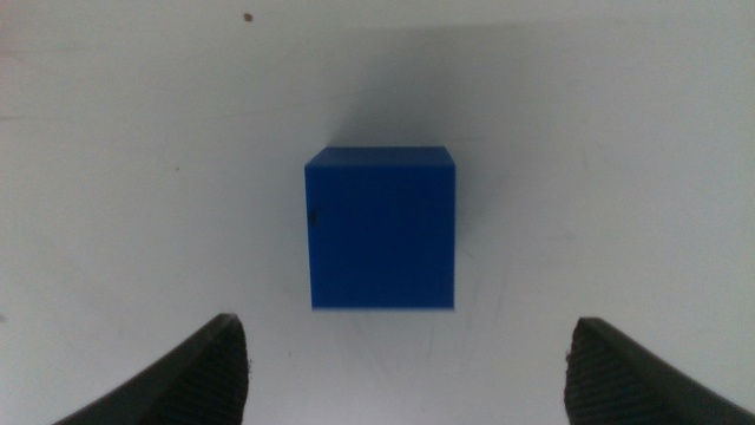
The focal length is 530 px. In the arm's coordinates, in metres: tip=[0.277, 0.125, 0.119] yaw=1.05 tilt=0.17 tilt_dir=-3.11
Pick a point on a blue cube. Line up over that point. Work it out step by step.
Blue cube: pixel (381, 189)
Where the gripper would land: (414, 270)
Gap right in the picture: about -0.010 m
Gap up in the picture: about 0.026 m
Picture right, in the arm's axes = (cos(yaw), sin(yaw)) = (cos(1.05), sin(1.05)) = (0.498, 0.867)
Picture up, in the arm's axes = (-sin(yaw), cos(yaw)) = (-0.867, 0.498)
Move = gap right * picture right + gap up * picture up = -0.010 * (0.498, 0.867) + 0.026 * (-0.867, 0.498) = (-0.028, 0.004) m
Target = tip + move = (0.277, 0.125) + (-0.028, 0.004) = (0.249, 0.129) m
Distance to move = sqrt((-0.028)^2 + 0.004^2) = 0.028 m
Lined up before the move (within 0.02 m)? 0.028 >= 0.02, so no
